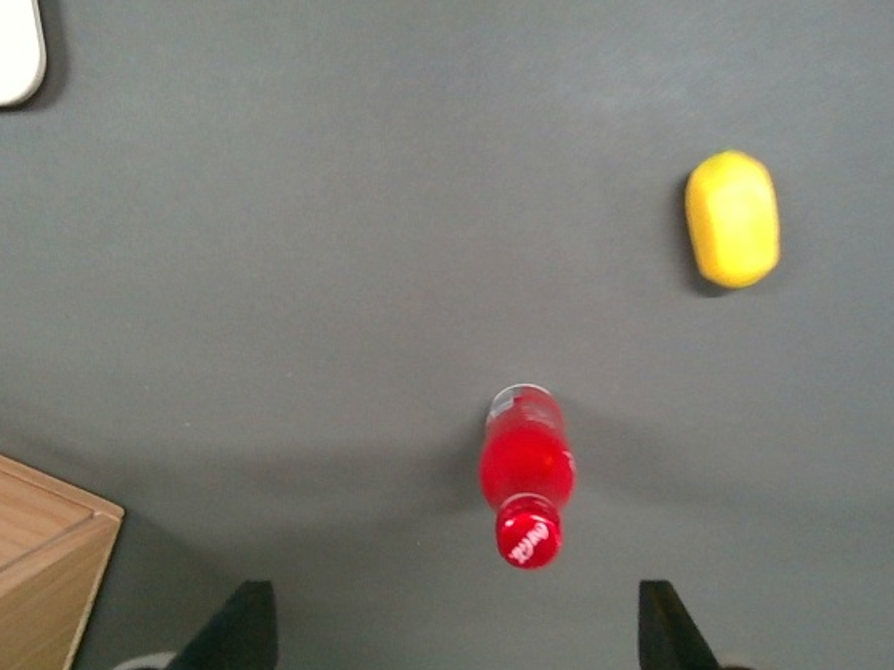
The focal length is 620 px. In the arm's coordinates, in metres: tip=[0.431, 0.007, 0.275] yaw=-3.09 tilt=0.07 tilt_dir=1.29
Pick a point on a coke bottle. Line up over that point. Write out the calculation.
Coke bottle: pixel (525, 474)
Going straight down, the gripper lands at: (486, 377)
Offset right in the picture ≈ 0.023 m
Offset up in the picture ≈ -0.018 m
Picture right, in the arm's axes = (cos(yaw), sin(yaw)) = (cos(-3.09), sin(-3.09)) = (-0.999, -0.052)
Picture up, in the arm's axes = (-sin(yaw), cos(yaw)) = (0.052, -0.999)
Move = offset right × picture right + offset up × picture up = 0.023 × (-0.999, -0.052) + (-0.018) × (0.052, -0.999) = (-0.024, 0.017) m
Goal = tip + move = (0.431, 0.007) + (-0.024, 0.017) = (0.407, 0.024) m
Length of the move = √((-0.024)² + 0.017²) = 0.029 m
Lined up already (within 0.02 m)? 0.029 ≥ 0.02, so no
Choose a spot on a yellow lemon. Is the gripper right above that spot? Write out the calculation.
Yellow lemon: pixel (731, 218)
Going straight down, the gripper lands at: (486, 377)
Offset right in the picture ≈ 0.151 m
Offset up in the picture ≈ 0.104 m
Picture right, in the arm's axes = (cos(yaw), sin(yaw)) = (cos(-3.09), sin(-3.09)) = (-0.999, -0.052)
Picture up, in the arm's axes = (-sin(yaw), cos(yaw)) = (0.052, -0.999)
Move = offset right × picture right + offset up × picture up = 0.151 × (-0.999, -0.052) + 0.104 × (0.052, -0.999) = (-0.145, -0.112) m
Goal = tip + move = (0.431, 0.007) + (-0.145, -0.112) = (0.286, -0.105) m
Length of the move = √((-0.145)² + (-0.112)²) = 0.183 m
Lined up (within 0.02 m)? 0.183 ≥ 0.02, so no
